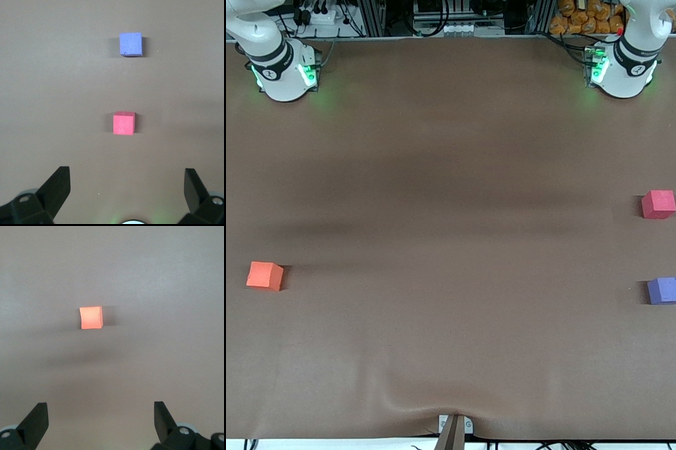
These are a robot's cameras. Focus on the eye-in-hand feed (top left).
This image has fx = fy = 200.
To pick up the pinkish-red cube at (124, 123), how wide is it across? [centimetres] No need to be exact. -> 7 cm.
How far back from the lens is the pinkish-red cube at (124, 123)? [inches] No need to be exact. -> 23 in.
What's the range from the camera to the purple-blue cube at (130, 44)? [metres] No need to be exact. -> 0.55 m.
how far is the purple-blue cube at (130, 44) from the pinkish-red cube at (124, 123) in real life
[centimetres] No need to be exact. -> 23 cm.
